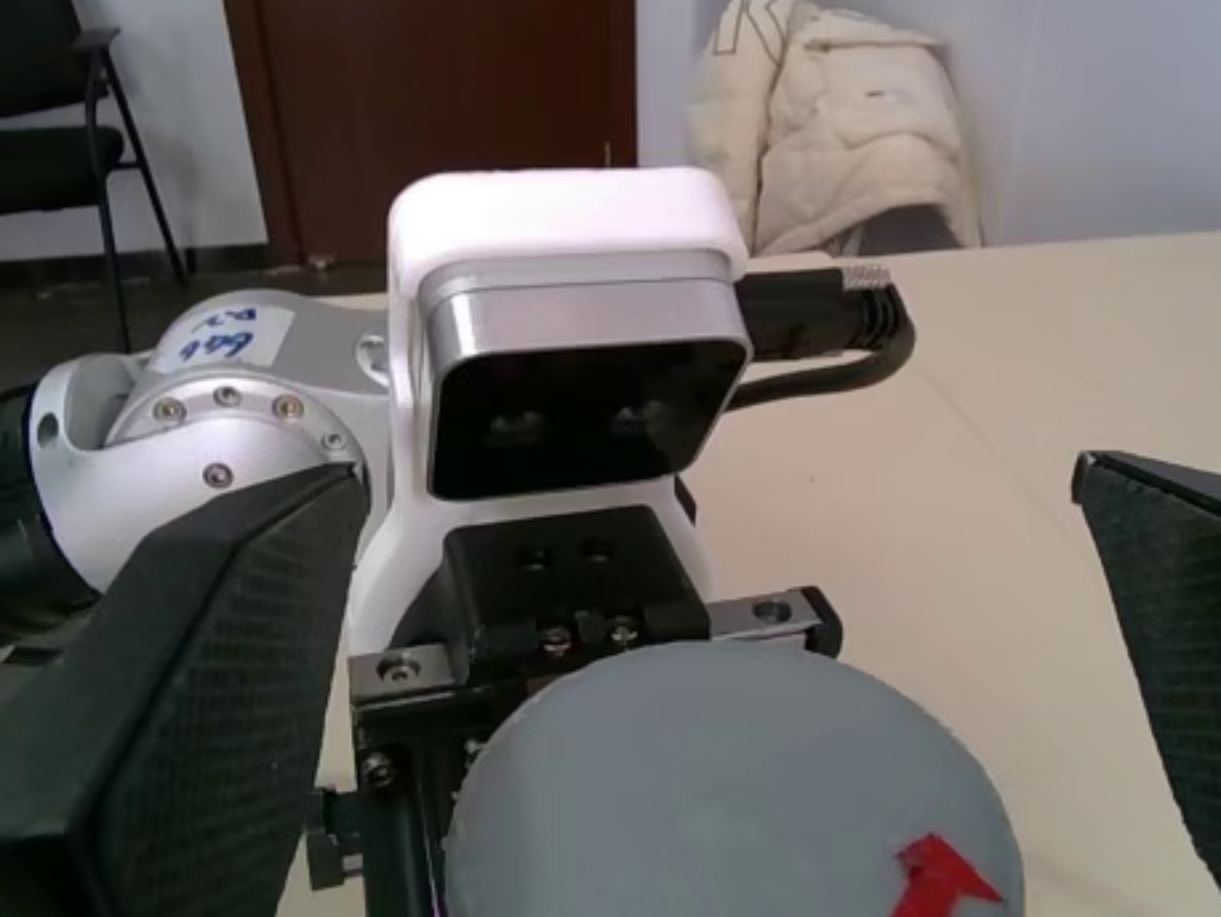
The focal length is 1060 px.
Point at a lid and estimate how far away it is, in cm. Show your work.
Location: (729, 833)
Endpoints: (446, 845), (1017, 845)
Apparent span = 1017 − 446 = 571 px
Physical span ≈ 4.6 cm
Distance = focal length × physical span / apparent span = 1060 × 4.6 / 571 = 8.5 cm
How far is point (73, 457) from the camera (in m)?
0.214
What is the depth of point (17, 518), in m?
0.219
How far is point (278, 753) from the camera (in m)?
0.077
